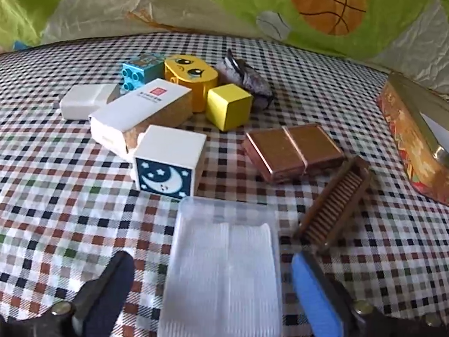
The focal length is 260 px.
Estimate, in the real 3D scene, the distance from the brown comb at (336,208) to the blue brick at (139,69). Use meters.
0.204 m

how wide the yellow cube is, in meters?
0.038 m

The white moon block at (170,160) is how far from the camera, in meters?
0.145 m

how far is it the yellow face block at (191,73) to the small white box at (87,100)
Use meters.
0.093 m

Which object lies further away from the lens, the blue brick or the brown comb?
The blue brick

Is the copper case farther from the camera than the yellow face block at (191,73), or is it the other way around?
The yellow face block

